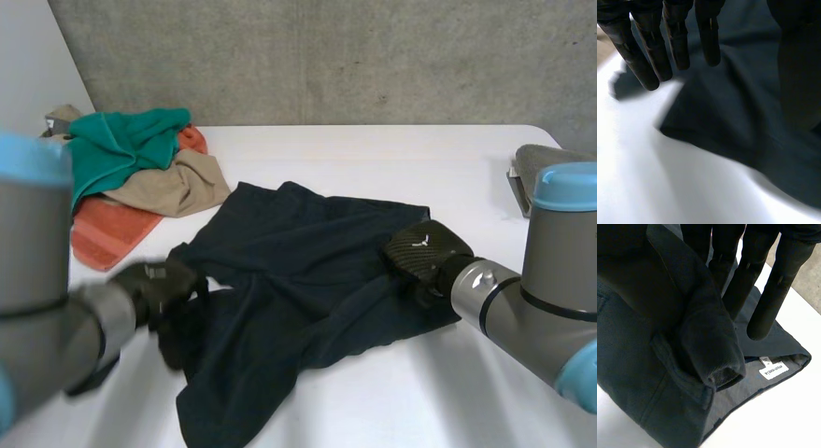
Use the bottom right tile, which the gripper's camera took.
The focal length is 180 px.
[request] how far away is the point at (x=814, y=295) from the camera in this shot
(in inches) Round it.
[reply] The camera is separated from the point at (x=814, y=295) by 24 in.
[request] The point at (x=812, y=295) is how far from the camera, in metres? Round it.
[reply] The point at (x=812, y=295) lies at roughly 0.62 m from the camera.
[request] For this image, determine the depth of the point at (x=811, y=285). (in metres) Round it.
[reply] Looking through the camera, the point at (x=811, y=285) is about 0.62 m away.
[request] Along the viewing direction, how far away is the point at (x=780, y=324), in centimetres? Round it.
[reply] The point at (x=780, y=324) is at a depth of 48 cm.
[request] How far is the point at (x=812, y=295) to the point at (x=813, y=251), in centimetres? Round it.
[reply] Measured point to point, the point at (x=812, y=295) and the point at (x=813, y=251) are 14 cm apart.
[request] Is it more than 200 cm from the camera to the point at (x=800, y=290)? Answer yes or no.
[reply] No
